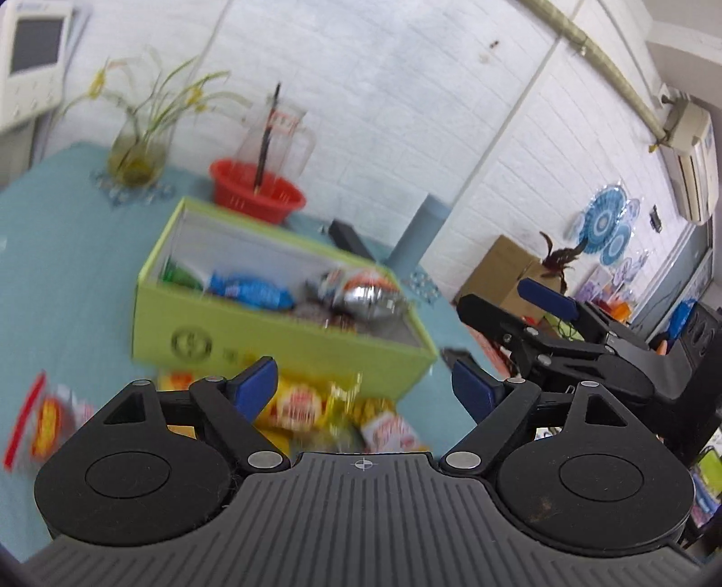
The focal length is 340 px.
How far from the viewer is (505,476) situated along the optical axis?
53 millimetres

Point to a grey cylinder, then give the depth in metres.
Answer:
(415, 235), 0.672 metres

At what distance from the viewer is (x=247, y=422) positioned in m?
0.074

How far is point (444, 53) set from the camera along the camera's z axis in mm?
594

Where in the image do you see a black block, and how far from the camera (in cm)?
(348, 235), 67.9 cm

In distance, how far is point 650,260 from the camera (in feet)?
4.768

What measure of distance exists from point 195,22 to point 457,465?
0.715 m

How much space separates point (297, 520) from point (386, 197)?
2.525 feet

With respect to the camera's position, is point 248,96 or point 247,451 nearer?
point 247,451

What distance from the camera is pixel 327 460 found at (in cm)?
6.0

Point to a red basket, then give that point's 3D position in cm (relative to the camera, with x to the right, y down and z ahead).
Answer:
[253, 199], at (-18.0, -13.2, 49.7)

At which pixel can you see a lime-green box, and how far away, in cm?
(280, 348), 26.8 cm

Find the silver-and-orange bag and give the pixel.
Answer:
(361, 289)

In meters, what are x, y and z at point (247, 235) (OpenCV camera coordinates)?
(-0.138, -0.055, 0.369)

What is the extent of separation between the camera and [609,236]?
3.797 ft

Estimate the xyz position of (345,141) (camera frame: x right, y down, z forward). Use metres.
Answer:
(-0.046, -0.298, 0.666)

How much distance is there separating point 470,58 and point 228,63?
0.517 meters

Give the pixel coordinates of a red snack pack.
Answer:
[41, 420]

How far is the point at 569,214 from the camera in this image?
100.3 cm

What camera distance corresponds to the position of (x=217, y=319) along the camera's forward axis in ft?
0.772

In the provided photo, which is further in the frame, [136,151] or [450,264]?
[450,264]

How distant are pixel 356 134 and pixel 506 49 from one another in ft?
1.424

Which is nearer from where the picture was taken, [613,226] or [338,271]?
[338,271]
